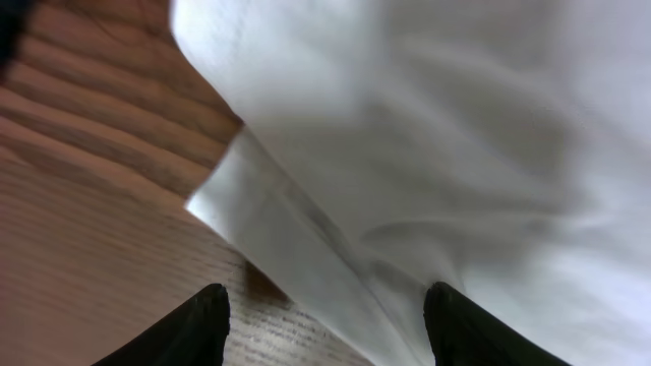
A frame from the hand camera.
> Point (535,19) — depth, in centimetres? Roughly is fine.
The camera is 10 cm from point (535,19).
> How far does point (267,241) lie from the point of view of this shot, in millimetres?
Looks like 109 mm.
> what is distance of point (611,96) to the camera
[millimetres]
I'd say 97 mm.
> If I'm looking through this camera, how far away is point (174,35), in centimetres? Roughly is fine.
That's 10 cm.
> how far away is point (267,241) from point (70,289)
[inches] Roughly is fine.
That's roughly 3 in.
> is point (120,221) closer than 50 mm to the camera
no
